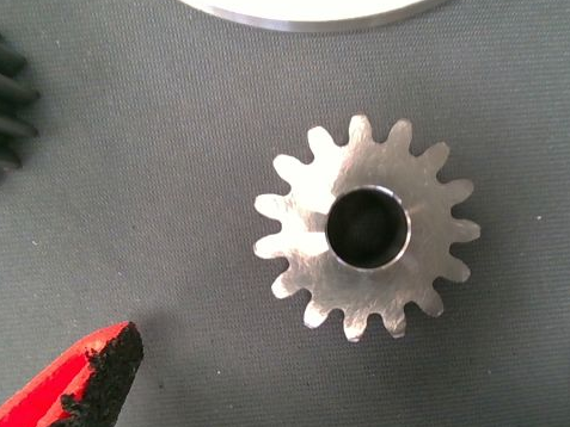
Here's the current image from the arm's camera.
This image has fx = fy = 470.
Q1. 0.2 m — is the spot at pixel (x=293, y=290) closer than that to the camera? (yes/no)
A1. Yes.

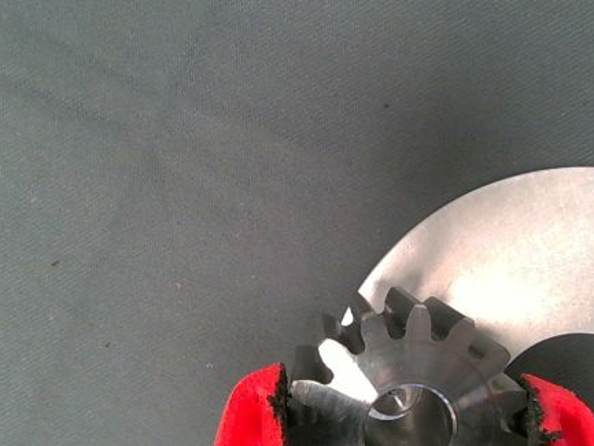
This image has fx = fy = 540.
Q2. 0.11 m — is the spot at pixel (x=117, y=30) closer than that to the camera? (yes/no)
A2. No.

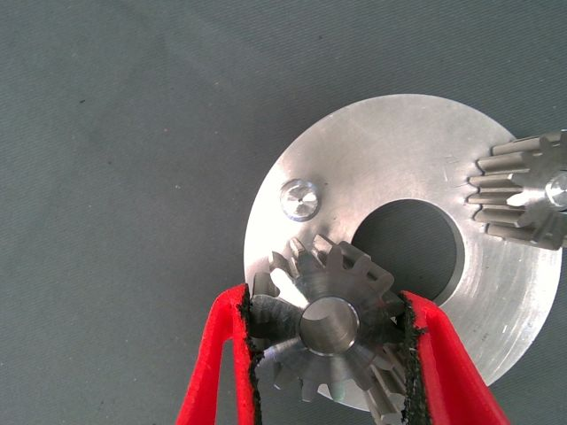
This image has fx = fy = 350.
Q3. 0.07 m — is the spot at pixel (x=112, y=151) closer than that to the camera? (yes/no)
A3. No.

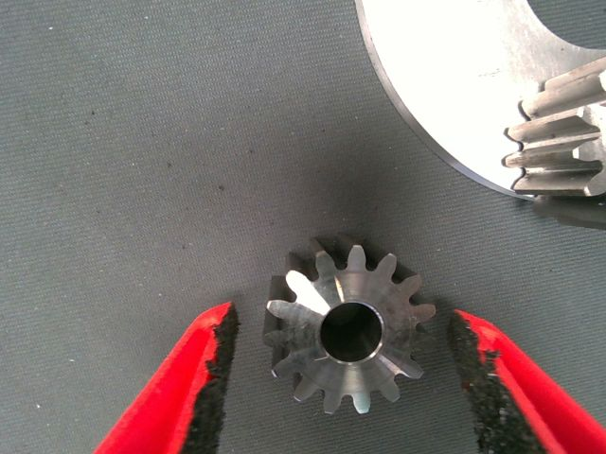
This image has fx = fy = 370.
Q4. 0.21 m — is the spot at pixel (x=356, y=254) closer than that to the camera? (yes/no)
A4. Yes.

